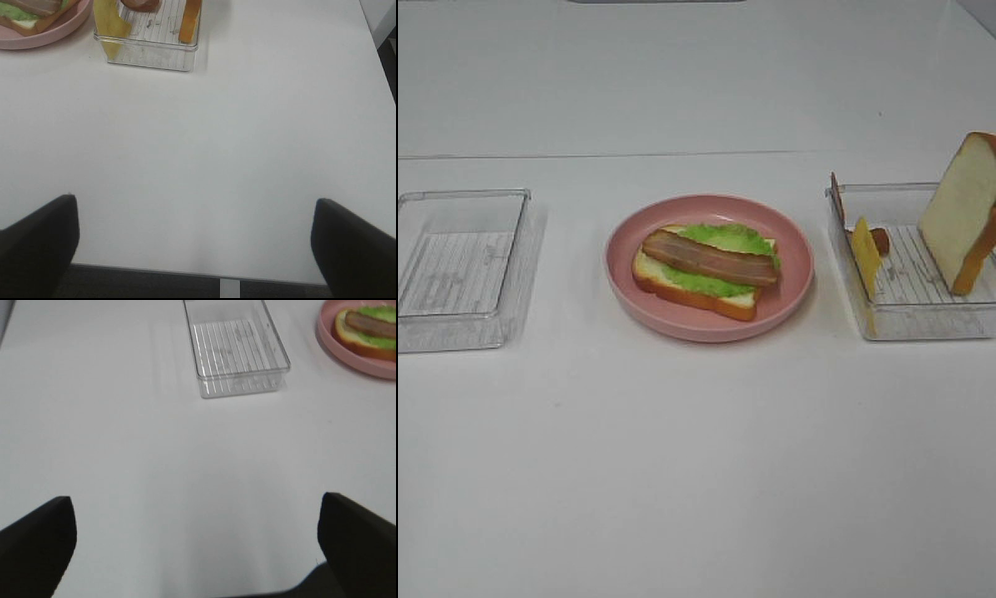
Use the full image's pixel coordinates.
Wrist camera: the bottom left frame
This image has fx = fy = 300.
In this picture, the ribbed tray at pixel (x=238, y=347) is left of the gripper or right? right
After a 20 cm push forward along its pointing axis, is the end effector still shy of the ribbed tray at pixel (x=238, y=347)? yes
